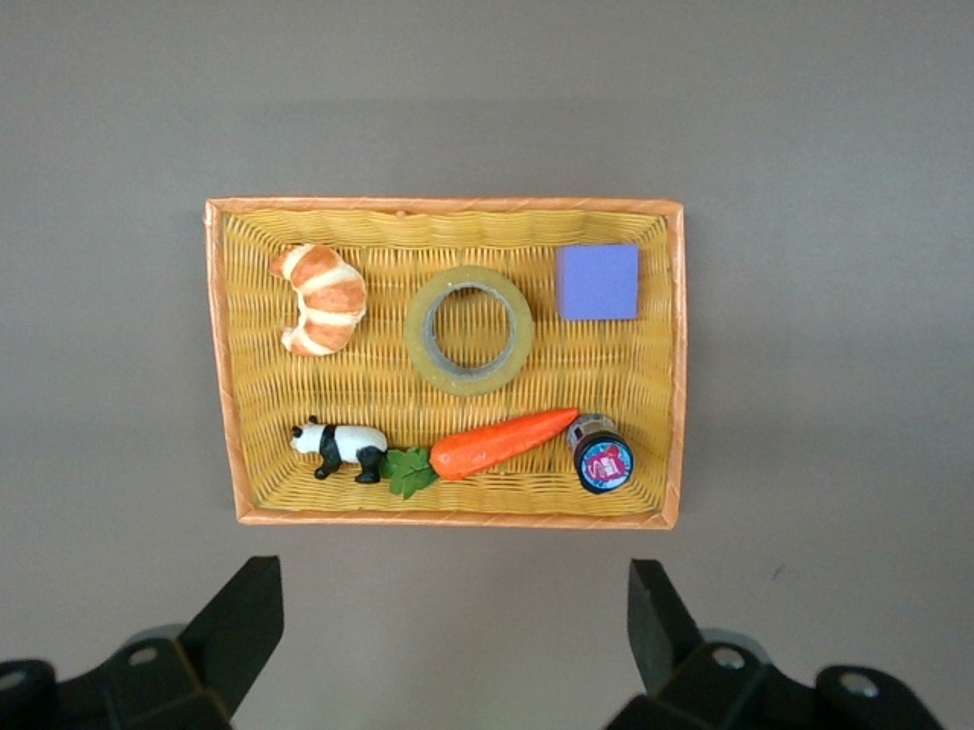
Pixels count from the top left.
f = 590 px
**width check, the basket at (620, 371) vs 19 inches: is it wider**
no

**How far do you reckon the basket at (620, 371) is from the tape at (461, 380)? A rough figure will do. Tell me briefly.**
6 inches

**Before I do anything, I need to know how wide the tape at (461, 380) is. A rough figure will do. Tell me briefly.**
Best guess: 4 inches.

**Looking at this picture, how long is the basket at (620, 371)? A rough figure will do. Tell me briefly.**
Best guess, 16 inches.

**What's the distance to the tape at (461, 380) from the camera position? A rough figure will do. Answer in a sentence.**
It's roughly 20 inches from the lens.

